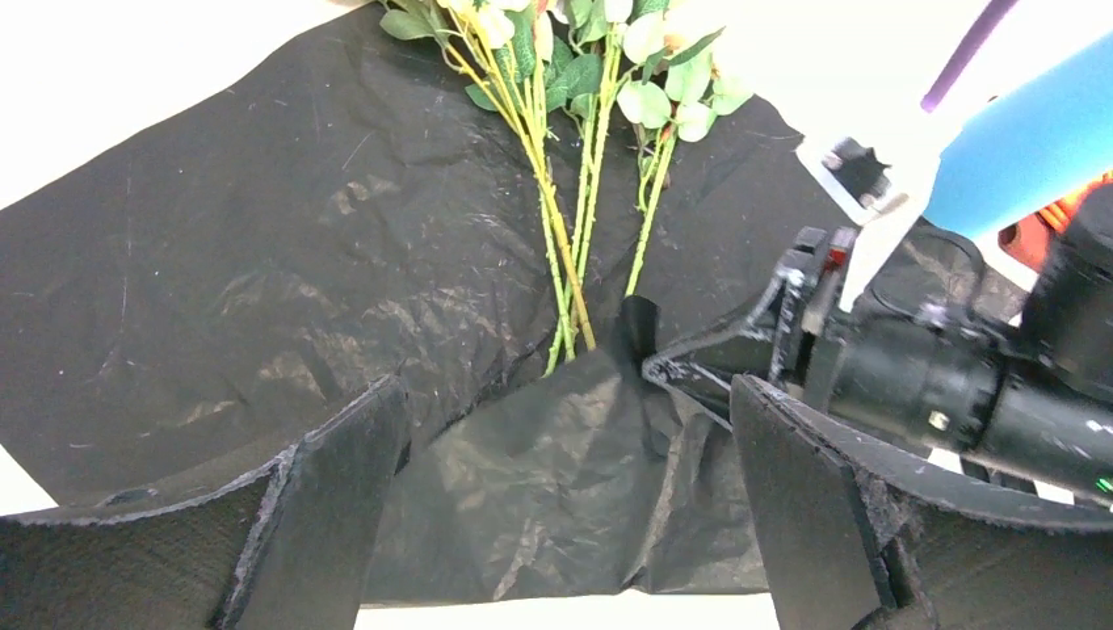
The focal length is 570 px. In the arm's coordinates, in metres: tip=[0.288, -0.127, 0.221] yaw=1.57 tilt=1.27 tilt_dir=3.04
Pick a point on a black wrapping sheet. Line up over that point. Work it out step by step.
Black wrapping sheet: pixel (288, 252)
Going straight down, the gripper lands at: (459, 473)
Error right in the image ~ -0.113 m
Error up in the image ~ 0.123 m
Image right, in the arm's axes = (cos(yaw), sin(yaw)) = (cos(1.57), sin(1.57)) = (0.001, 1.000)
Image up, in the arm's axes = (-sin(yaw), cos(yaw)) = (-1.000, 0.001)
Move = error right * image right + error up * image up = -0.113 * (0.001, 1.000) + 0.123 * (-1.000, 0.001) = (-0.123, -0.113) m
Goal = tip + move = (0.288, -0.127) + (-0.123, -0.113) = (0.165, -0.240) m
Distance to move = sqrt((-0.123)**2 + (-0.113)**2) = 0.167 m
Lined up already (within 0.02 m)? 0.167 >= 0.02, so no
